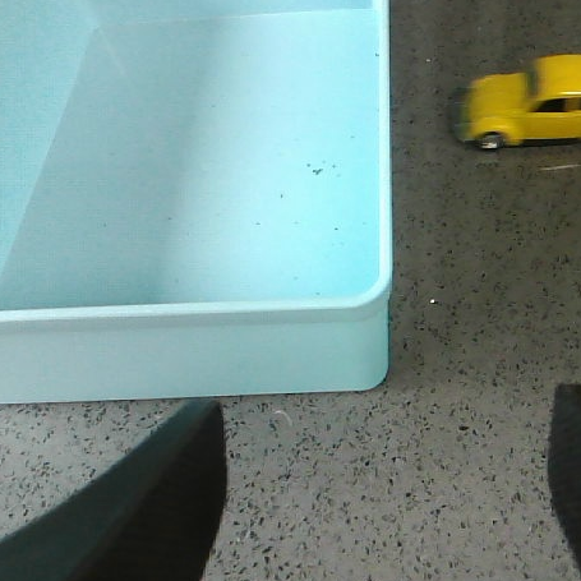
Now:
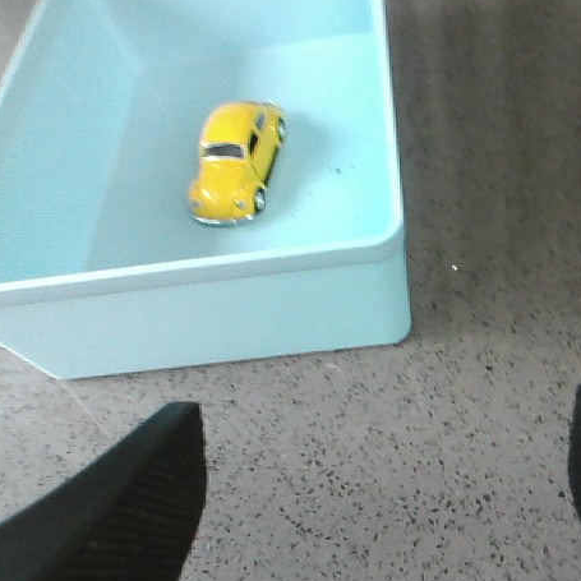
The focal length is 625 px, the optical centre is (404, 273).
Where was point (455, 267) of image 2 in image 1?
[432, 299]
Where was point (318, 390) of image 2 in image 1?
[261, 441]
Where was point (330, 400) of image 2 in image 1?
[273, 455]
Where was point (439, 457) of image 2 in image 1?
[398, 538]
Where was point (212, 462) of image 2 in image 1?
hidden
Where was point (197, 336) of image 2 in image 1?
[117, 373]
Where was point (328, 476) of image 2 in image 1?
[265, 554]
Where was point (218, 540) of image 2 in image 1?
out of view
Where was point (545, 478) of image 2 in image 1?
[520, 571]
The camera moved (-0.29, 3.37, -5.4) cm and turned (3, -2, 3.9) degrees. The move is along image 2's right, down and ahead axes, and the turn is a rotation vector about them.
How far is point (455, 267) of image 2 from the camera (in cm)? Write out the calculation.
Same point in image 1: (432, 299)
Lens distortion: small
Without the rotation = (432, 299) rotated by (-3, 2, -3.9) degrees = (457, 329)
Parallax in y = 329 - 267 = 62 px
Pixels from centre = 329 - 273 = 56 px
Depth = (focal length * move down - pixels from centre * move ahead) / parallax = (625 * 3.37 - 56 * (-5.4)) / 62 = (2106.25 - (-302.4)) / 62 = 2408.65 / 62 = 38.8 cm
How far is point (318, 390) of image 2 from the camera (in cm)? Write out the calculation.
Same point in image 1: (261, 441)
Lens distortion: small
Without the rotation = (261, 441) rotated by (-3, 2, -3.9) degrees = (295, 484)
Parallax in y = 484 - 390 = 94 px
Pixels from centre = 484 - 273 = 211 px
Depth = (focal length * move down - pixels from centre * move ahead) / parallax = (625 * 3.37 - 211 * (-5.4)) / 94 = (2106.25 - (-1139.4)) / 94 = 3245.65 / 94 = 34.5 cm
